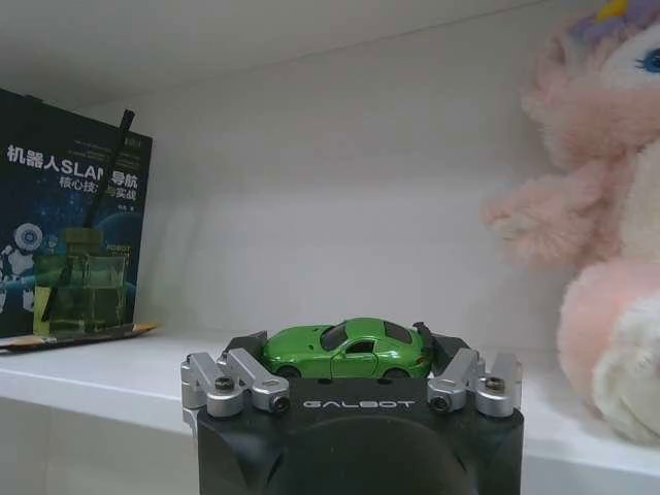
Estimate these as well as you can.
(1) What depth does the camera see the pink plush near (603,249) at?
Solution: 23.7 centimetres
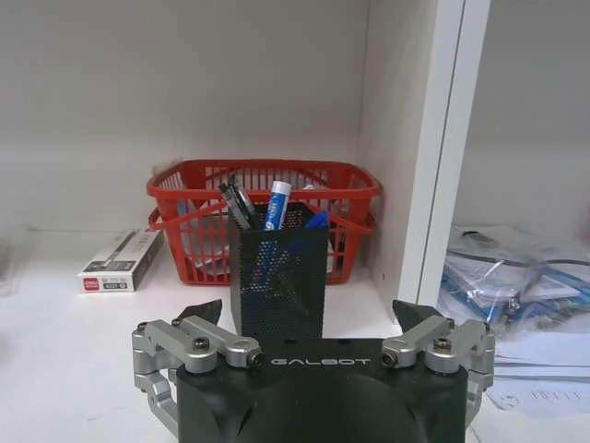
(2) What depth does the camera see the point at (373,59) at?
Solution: 43.6 centimetres
